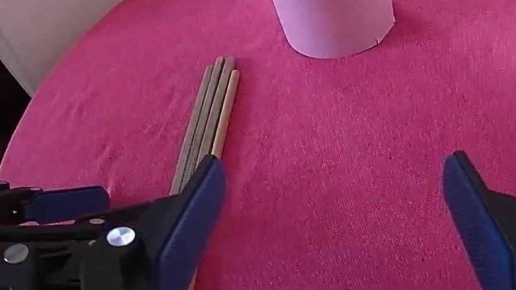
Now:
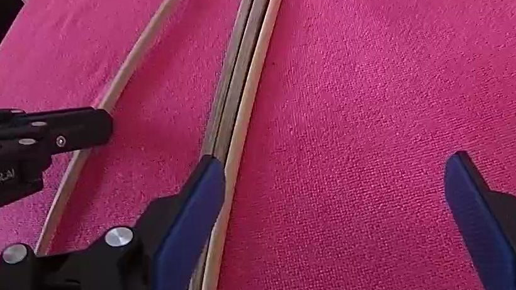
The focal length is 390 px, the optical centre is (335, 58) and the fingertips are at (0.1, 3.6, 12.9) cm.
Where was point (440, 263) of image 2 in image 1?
[406, 282]
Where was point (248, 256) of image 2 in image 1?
[234, 288]
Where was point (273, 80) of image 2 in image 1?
[250, 147]
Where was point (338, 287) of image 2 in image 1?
out of view
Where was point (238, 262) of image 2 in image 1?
out of view
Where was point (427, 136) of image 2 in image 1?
[379, 179]
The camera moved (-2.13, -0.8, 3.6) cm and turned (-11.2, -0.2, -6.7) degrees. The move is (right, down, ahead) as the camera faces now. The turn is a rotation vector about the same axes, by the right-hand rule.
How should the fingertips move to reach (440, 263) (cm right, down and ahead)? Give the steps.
In image 1: (406, 282)
Lens distortion: too large to triangulate
Depth ≈ 12.8 cm
Right of the camera ≈ 3.9 cm
Down from the camera ≈ 7.7 cm
From the fingertips = (right, down, depth) - fingertips = (3.9, 7.7, 12.8) - (0.1, 3.6, 12.9) = (3.8, 4.1, -0.1) cm
Between the fingers? no
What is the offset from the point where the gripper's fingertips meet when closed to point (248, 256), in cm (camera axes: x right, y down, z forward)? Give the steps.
In image 1: (234, 288)
Lens distortion: too large to triangulate
Depth ≈ 13.7 cm
Right of the camera ≈ -3.4 cm
Down from the camera ≈ 7.8 cm
From the fingertips = (right, down, depth) - fingertips = (-3.4, 7.8, 13.7) - (0.1, 3.6, 12.9) = (-3.5, 4.2, 0.8) cm
Between the fingers? no
